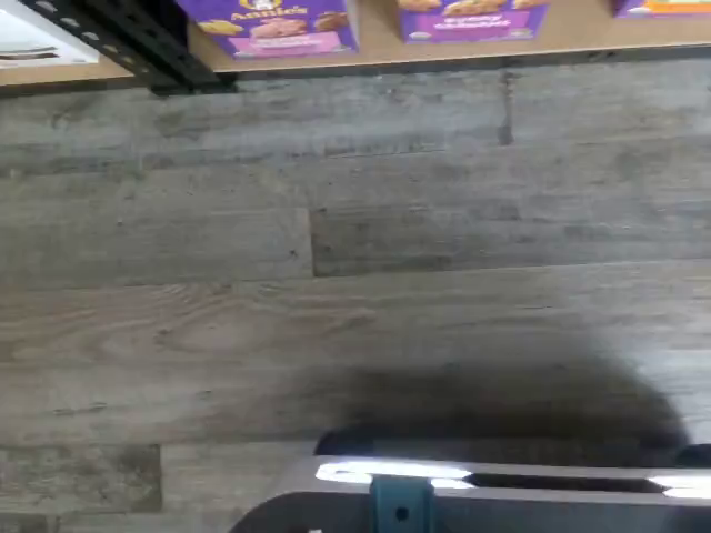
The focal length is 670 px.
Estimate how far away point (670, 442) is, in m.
0.759
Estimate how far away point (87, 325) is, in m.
0.834
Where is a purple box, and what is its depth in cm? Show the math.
Pixel: (250, 28)
Edge pixels: (202, 29), (354, 29)
Apparent size = 354 − 202 = 152 px
Physical size ≈ 14.2 cm
Distance from the camera = focal length × physical size / apparent size = 670 × 14.2 / 152 = 62.6 cm
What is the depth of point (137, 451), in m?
0.828
